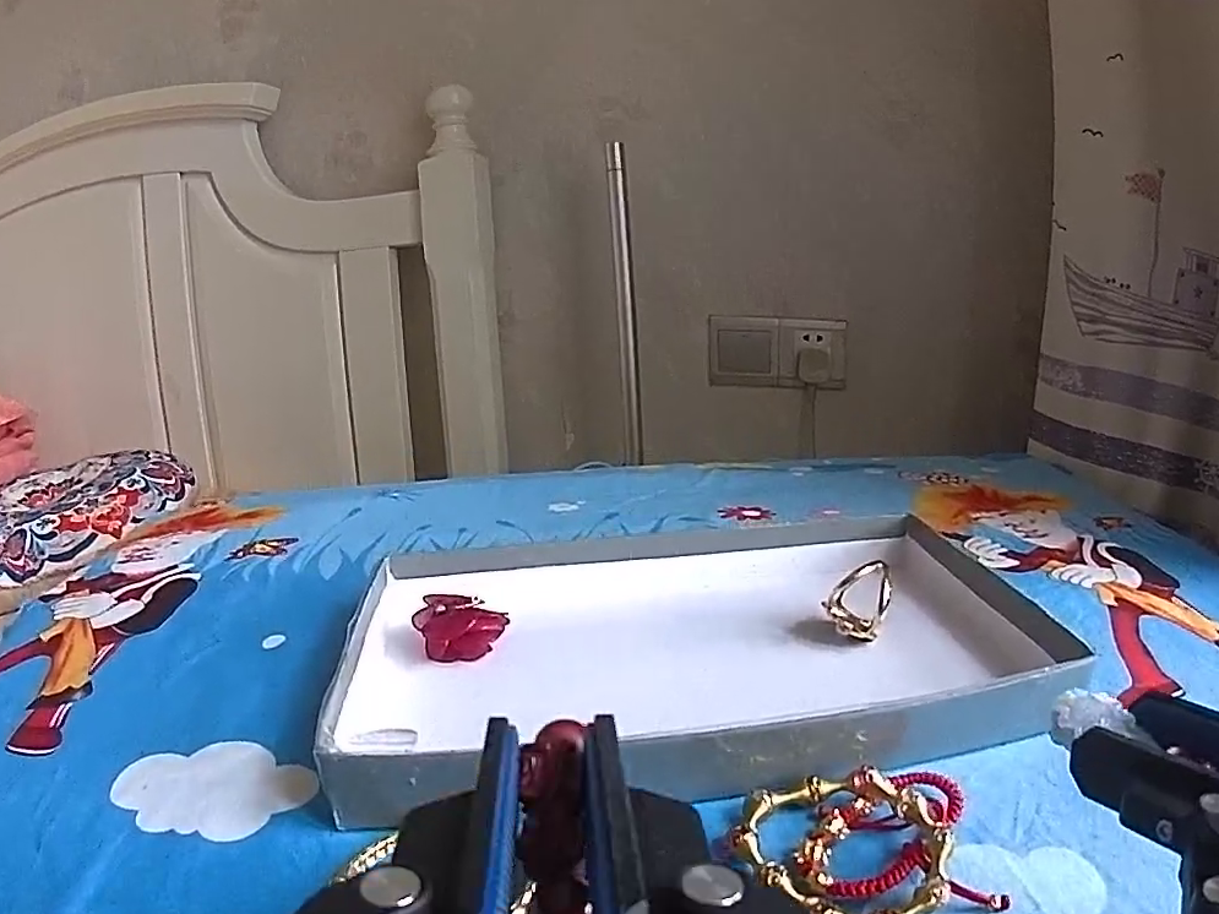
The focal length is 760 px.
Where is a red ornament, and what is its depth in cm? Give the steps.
Pixel: (456, 626)
Endpoints: (414, 627), (506, 627)
Size in pixels = 506 − 414 = 92 px
True size ≈ 4.2 cm
Depth = focal length × true size / size in pixels = 760 × 4.2 / 92 = 34.7 cm
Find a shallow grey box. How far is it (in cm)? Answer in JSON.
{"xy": [708, 765], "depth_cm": 23.8}
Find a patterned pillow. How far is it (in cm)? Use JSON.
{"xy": [27, 532], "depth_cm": 64.9}
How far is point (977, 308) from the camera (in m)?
0.828
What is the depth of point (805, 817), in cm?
23.3
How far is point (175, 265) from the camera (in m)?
0.943
